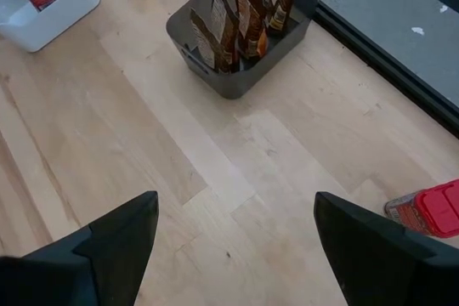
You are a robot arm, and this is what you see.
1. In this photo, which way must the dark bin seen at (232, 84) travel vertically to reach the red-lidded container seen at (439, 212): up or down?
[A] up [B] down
B
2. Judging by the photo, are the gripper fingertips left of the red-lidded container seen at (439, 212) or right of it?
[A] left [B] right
A
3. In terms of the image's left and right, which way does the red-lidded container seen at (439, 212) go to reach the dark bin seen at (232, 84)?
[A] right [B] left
B
